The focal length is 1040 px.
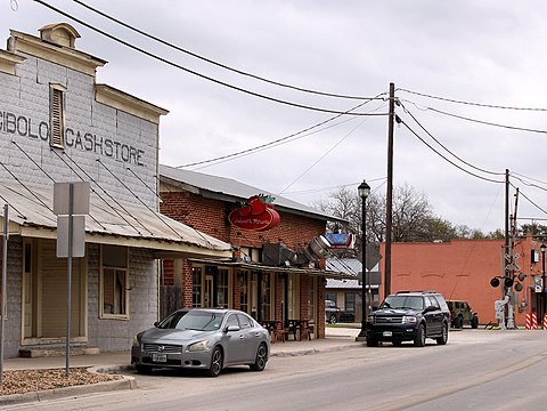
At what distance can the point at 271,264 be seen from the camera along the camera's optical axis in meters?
35.4

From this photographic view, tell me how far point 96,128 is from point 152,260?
4.42 meters

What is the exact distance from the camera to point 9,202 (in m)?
20.7

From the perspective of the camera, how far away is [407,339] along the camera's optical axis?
35.0 meters

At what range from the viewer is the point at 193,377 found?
2079cm

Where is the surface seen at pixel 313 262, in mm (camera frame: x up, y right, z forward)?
(-2098, 1503, 38582)

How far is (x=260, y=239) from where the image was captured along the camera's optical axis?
35.2 metres

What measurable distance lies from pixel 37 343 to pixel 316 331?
58.5 feet

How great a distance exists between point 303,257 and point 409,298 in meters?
4.16

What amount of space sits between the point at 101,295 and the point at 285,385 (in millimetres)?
8499

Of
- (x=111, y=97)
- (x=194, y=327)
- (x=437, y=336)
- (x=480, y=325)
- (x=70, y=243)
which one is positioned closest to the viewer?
(x=70, y=243)

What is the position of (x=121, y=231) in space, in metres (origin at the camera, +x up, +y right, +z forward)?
(-0.56, -3.35, 22.75)

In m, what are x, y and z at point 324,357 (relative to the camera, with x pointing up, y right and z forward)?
(-4.22, 1.40, 28.76)

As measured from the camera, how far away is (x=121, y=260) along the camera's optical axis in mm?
27375

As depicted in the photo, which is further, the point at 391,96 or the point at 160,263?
the point at 391,96

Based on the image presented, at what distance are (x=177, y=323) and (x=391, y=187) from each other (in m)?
19.7

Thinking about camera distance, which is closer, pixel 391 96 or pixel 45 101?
pixel 45 101

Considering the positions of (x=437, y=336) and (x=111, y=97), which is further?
(x=437, y=336)

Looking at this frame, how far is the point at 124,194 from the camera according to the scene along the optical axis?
27.8 meters

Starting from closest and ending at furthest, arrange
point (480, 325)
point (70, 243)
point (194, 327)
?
point (70, 243) → point (194, 327) → point (480, 325)

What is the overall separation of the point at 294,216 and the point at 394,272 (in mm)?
40947

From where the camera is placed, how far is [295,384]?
19.6 meters

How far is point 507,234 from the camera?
212ft
